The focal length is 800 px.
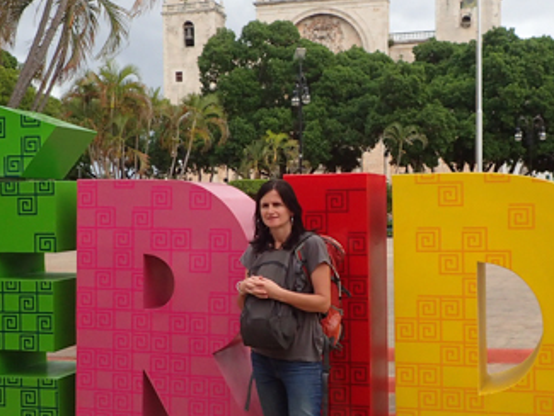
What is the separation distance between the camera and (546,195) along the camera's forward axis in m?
3.76

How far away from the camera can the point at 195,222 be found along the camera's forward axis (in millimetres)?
4238

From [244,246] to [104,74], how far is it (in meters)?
29.8

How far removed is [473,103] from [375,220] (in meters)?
34.4

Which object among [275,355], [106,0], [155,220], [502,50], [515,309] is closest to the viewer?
[275,355]

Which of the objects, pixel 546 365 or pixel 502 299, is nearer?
pixel 546 365

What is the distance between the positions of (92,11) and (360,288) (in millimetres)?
11571

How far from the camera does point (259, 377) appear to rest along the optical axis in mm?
3576

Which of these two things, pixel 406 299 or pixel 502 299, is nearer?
pixel 406 299

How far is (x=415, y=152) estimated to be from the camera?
37730 millimetres

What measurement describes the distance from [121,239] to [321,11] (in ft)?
212

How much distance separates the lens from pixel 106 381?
14.5 ft

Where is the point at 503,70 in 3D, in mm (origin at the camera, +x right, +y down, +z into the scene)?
(10198, -6165, 35845)

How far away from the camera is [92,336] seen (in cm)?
445

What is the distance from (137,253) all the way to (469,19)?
64364 mm

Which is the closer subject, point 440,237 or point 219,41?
point 440,237

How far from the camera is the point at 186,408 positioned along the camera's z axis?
425cm

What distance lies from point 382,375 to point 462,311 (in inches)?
26.7

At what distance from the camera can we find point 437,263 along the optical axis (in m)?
3.92

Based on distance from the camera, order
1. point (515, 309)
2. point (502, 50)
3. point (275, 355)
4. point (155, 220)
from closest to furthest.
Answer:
1. point (275, 355)
2. point (155, 220)
3. point (515, 309)
4. point (502, 50)

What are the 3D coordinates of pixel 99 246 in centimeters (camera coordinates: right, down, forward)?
(-97, 21, 444)

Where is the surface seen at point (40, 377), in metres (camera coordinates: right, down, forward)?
(-1.33, 0.95, 4.55)

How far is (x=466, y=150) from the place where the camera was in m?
38.9
